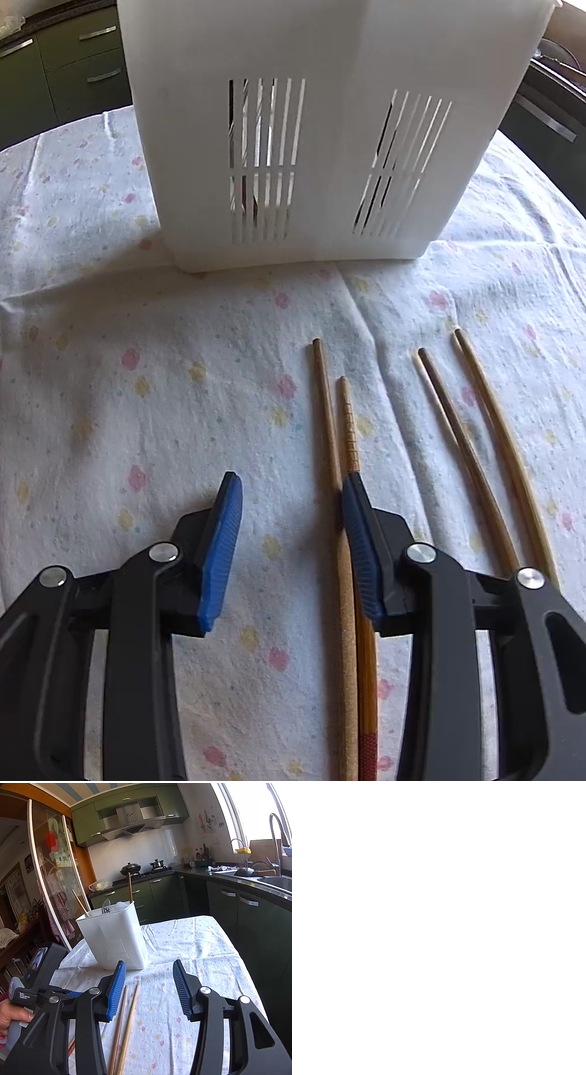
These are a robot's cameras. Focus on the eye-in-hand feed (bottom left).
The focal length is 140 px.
### Guess how far point (154, 987) is from the lens.
26.9 centimeters

### quick q: point (258, 973) under 20 centimeters from the cam? (Y/N)
N

### the camera and the table near (205, 945) more than 20 centimeters apart? (Y/N)
Y

